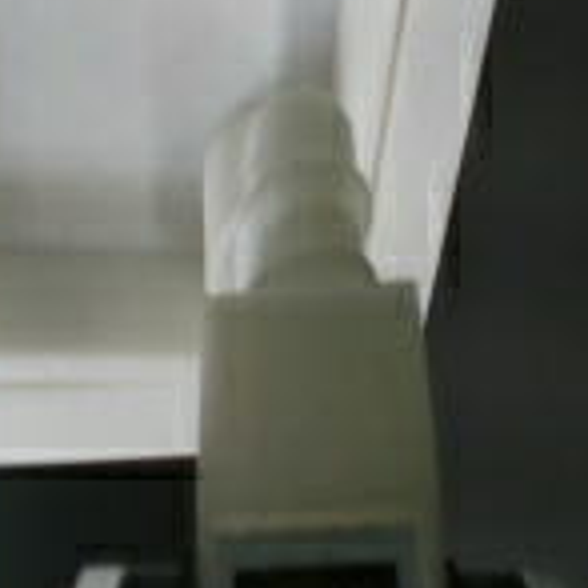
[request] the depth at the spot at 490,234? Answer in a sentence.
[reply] The spot at 490,234 is at a depth of 21.7 centimeters.
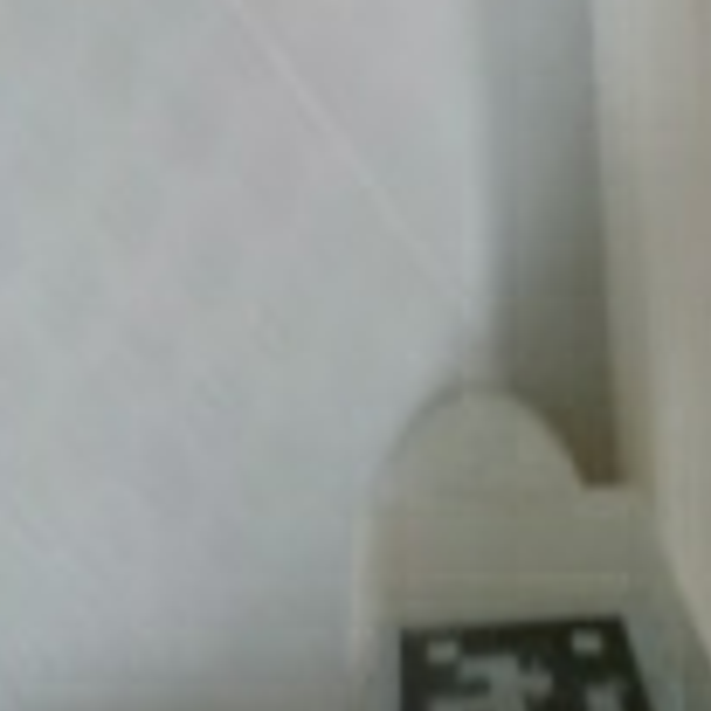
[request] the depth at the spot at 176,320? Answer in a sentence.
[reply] The spot at 176,320 is at a depth of 14.3 centimeters.
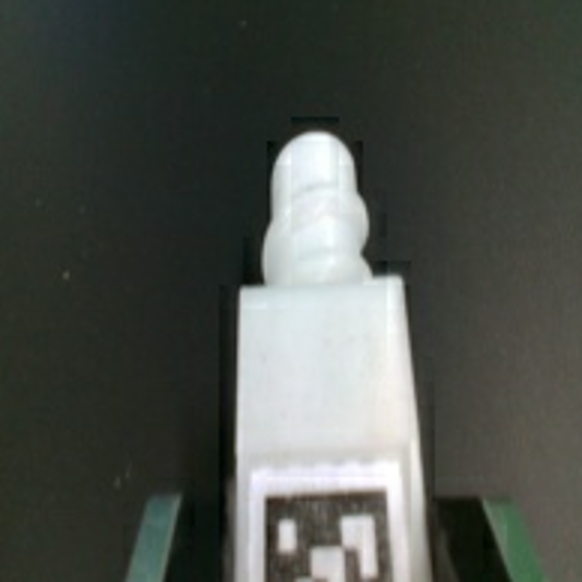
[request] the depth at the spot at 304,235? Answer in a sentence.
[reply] The spot at 304,235 is at a depth of 8.4 centimeters.
